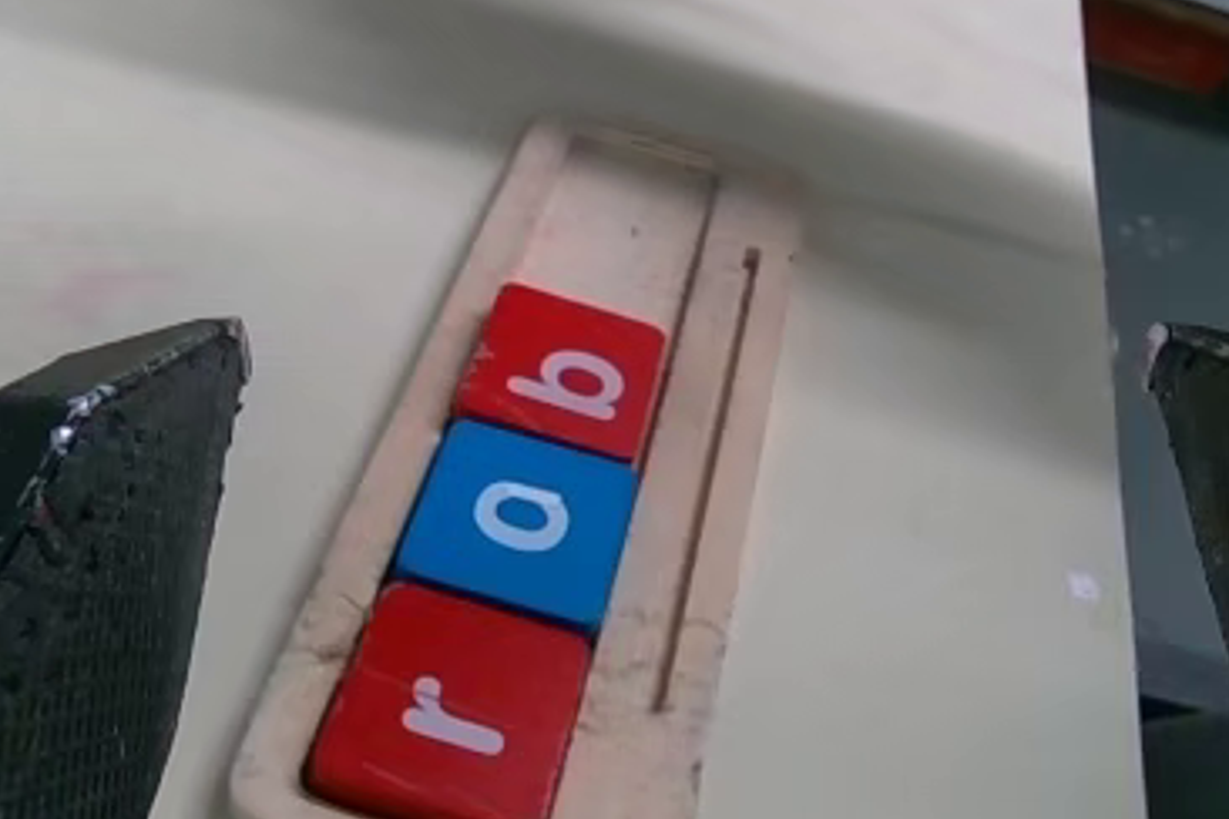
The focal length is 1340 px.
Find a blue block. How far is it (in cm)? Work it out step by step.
Location: (522, 518)
Edge pixels: (422, 493), (618, 551)
Span in pixels = √((618 − 422)² + (551 − 493)²) = 204 px
Actual span ≈ 3.2 cm
Distance from the camera = focal length × actual span ÷ span in pixels = 1340 × 3.2 ÷ 204 = 21.0 cm
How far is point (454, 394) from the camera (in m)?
0.23
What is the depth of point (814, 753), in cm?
19.8
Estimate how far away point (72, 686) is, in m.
0.07
